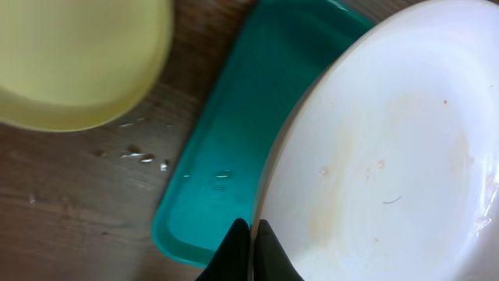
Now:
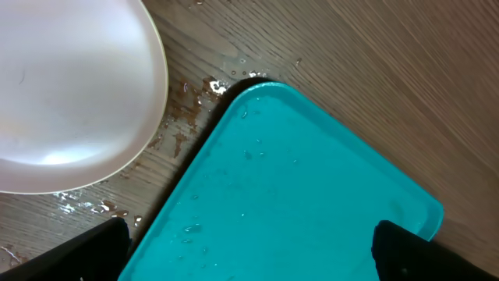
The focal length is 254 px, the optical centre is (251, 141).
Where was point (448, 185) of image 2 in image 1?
out of view
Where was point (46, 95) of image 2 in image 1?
[53, 31]
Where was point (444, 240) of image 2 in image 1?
out of view
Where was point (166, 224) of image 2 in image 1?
[193, 168]
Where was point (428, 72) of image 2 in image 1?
out of view
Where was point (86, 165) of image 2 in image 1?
[102, 104]
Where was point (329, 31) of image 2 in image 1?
out of view
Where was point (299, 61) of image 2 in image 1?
out of view
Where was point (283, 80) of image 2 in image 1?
out of view
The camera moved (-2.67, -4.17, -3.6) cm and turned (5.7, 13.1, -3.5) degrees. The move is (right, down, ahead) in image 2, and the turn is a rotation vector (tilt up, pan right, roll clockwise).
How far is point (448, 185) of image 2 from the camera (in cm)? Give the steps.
Match in image 1: out of view, so can't triangulate
Estimated depth ≈ 41.1 cm
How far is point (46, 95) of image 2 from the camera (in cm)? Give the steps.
Match in image 1: (53, 31)
Lens distortion: small
With the camera's turn undone = (53, 31) rotated by (-5.7, -13.1, 3.5) degrees = (-41, 22)
Disparity in x = -41 - 46 = -87 px
Pixels from centre = -41 - 251 = -292 px
Depth = (focal length × move right - pixels from centre × move ahead) / disparity = (254 × (-2.67) - (-292) × (-3.6)) / (-87) = (-678.18 - 1051.2) / (-87) = -1729.38 / (-87) = 19.9 cm
